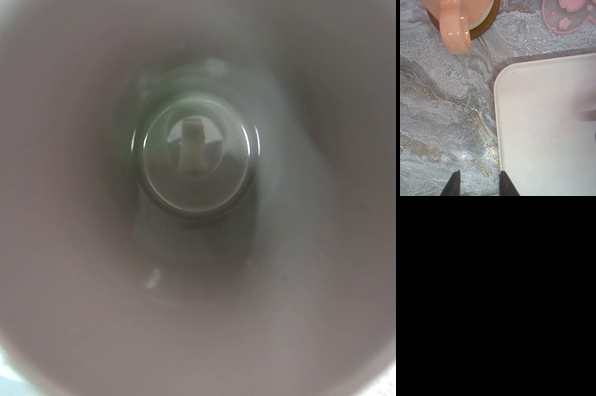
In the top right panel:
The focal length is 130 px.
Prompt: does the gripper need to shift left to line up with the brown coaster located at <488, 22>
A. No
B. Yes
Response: A.

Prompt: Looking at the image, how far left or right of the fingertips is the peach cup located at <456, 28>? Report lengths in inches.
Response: 0.7 in to the left

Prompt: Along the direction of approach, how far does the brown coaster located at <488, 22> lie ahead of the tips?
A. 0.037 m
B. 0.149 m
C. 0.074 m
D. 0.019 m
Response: B.

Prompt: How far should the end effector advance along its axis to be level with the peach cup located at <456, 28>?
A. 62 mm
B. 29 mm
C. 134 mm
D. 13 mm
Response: A.

